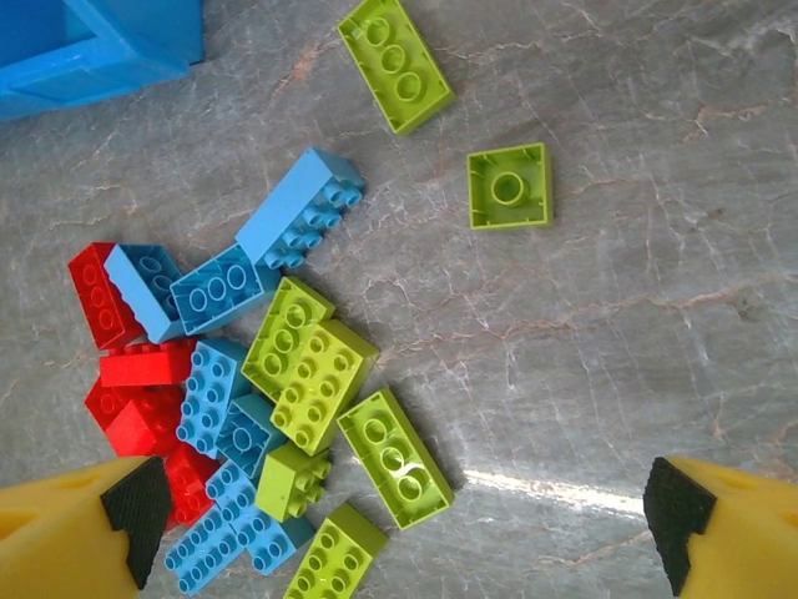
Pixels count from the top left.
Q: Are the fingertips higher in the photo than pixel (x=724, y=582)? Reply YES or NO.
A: YES.
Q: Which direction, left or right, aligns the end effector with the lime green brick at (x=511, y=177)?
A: Right.
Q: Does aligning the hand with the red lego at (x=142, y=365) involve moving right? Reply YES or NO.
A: NO.
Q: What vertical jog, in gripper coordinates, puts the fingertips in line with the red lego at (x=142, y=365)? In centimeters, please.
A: 9 centimeters down.
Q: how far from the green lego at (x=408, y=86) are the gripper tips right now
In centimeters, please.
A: 19 centimeters.
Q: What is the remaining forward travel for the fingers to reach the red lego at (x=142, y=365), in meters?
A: 0.17 meters.
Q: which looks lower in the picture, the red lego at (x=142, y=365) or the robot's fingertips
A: The robot's fingertips.
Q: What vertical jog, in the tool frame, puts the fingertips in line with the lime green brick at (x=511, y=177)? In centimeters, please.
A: 3 centimeters up.
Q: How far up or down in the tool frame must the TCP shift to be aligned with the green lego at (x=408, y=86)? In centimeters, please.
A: 6 centimeters up.
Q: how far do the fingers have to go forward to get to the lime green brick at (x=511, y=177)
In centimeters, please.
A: 14 centimeters.
